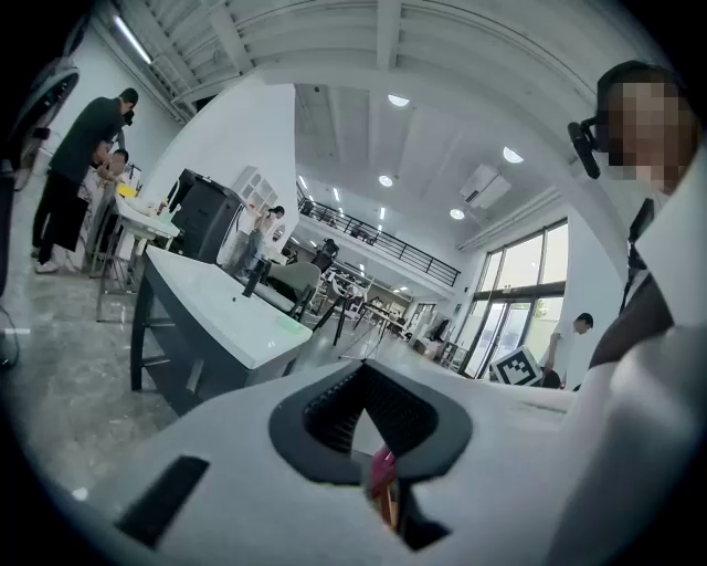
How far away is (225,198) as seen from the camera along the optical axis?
4.370 ft

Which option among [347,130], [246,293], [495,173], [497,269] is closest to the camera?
[246,293]

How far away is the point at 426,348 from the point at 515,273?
11.259 feet

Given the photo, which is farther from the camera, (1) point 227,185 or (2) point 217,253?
(1) point 227,185

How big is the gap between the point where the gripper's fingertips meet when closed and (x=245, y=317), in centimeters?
57.0

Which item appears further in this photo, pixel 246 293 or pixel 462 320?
pixel 462 320

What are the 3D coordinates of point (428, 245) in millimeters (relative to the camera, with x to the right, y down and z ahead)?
(2969, -1417, 7003)

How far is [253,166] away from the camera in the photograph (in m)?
2.502

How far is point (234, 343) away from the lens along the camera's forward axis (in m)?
0.321

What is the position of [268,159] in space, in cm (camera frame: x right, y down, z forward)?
(-189.8, -244.5, 275.2)

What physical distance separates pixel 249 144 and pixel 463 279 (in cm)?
755.3

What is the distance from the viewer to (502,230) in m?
4.336

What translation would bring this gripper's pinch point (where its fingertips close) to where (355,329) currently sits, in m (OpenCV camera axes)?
(-0.140, 1.150, 3.624)

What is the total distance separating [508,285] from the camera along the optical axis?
3777mm

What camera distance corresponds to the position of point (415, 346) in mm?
5391

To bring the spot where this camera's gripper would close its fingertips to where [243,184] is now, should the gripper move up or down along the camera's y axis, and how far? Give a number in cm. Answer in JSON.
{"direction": "up", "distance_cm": 175.6}

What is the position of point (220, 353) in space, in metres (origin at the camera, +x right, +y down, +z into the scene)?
(-0.341, 0.183, 0.312)

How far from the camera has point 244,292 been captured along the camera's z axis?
26.28 inches

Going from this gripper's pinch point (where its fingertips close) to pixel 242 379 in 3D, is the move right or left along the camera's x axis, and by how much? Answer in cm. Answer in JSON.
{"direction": "left", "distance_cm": 28.3}

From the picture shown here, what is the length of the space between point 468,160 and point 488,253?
11.062ft

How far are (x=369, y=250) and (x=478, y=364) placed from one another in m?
5.316

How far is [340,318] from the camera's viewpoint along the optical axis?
2114 millimetres

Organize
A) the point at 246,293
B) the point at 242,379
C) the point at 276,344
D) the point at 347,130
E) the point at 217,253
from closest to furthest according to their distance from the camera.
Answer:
the point at 242,379
the point at 276,344
the point at 246,293
the point at 217,253
the point at 347,130

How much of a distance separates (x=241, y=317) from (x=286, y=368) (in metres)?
0.303

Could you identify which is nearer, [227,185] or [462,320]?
[227,185]

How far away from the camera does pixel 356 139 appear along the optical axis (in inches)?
215.18

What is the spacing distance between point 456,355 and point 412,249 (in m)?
4.491
